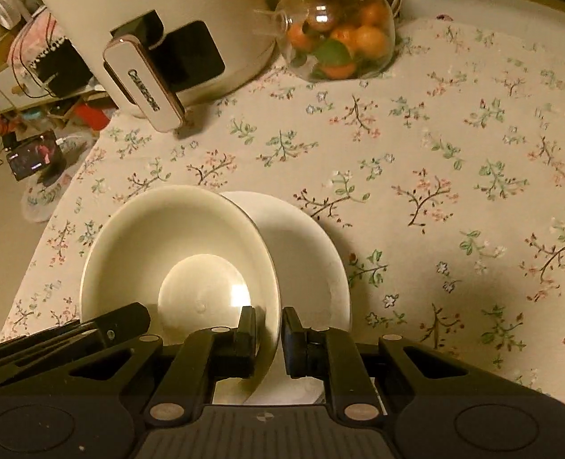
distance from the spot at pixel <233, 353> to the plate at pixel <304, 259> is roughly 4.2 in
The depth of the plate at pixel <304, 259> is 7.6 in.
The distance from the camera to the spot at pixel <518, 326> is 7.2 in.
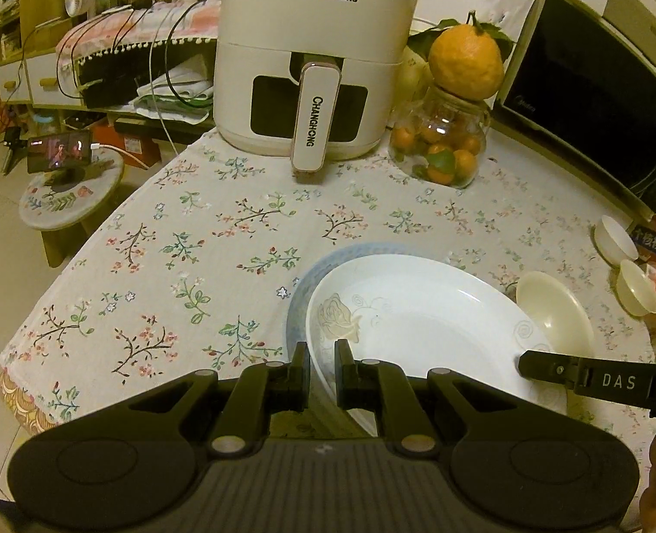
distance from the spot at pixel <546, 56> to the spot at pixel <218, 233> is roughly 20.9 in
The depth of the spot at pixel <133, 34> is 19.8 in.
The distance from the camera to the spot at pixel <203, 292> is 9.5 in.
